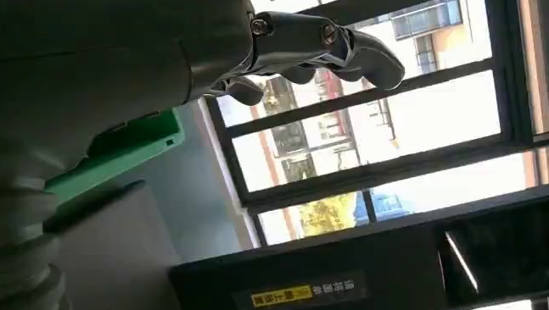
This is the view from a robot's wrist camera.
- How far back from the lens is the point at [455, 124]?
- ~1928 millimeters.
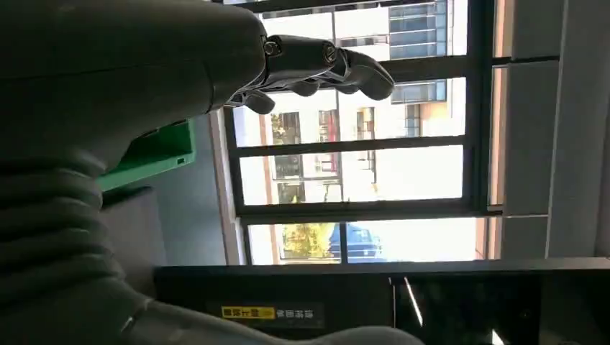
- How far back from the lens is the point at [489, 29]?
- ~1678 millimeters.
